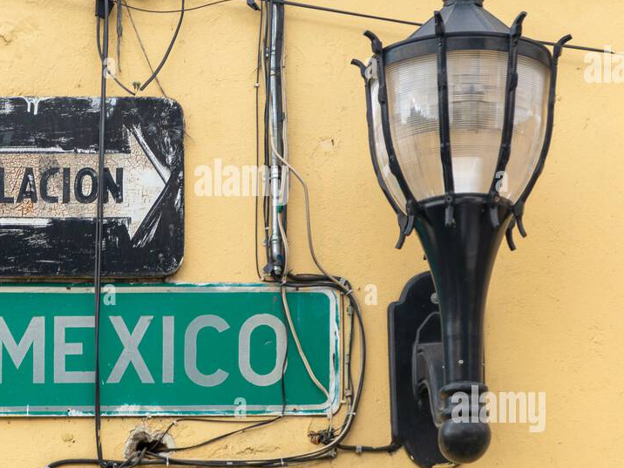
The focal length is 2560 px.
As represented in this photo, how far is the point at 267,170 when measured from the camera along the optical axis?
29.4 ft

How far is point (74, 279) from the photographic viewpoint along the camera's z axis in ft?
28.5

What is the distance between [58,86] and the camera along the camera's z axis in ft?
29.6

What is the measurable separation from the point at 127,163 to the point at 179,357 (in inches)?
28.9

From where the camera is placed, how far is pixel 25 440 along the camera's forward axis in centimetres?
852

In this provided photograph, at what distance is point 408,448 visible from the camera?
28.1 ft

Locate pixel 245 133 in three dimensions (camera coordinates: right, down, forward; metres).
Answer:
(-0.23, -0.35, 9.02)

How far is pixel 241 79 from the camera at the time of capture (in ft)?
29.8

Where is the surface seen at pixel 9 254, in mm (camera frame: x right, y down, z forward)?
(-1025, 71, 8655)

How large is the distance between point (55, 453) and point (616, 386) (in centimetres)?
192

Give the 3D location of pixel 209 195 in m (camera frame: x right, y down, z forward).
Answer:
(-0.36, -0.13, 8.93)

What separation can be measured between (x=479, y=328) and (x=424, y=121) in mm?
697

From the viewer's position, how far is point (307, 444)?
8615 mm

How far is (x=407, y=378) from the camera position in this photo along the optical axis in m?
8.65

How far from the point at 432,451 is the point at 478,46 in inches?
60.0

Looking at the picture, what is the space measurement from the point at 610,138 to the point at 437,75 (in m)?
1.51

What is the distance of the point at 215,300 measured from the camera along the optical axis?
28.6 ft

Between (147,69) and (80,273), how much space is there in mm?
857
